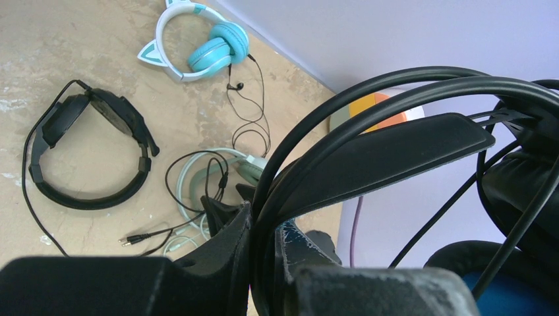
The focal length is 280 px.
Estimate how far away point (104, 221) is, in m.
0.479
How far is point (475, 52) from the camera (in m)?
0.680
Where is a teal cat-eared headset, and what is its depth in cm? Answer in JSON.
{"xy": [224, 51], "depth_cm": 56.5}
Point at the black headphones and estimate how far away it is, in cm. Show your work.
Location: (113, 106)
Edge pixels: (64, 206), (117, 97)
Span in the image = √((117 - 64)² + (206 - 97)²) = 121 px
Actual span ≈ 18.0 cm
Depth = focal length × actual span / span in the image = 280 × 18.0 / 121 = 41.7 cm
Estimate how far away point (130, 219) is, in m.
0.509
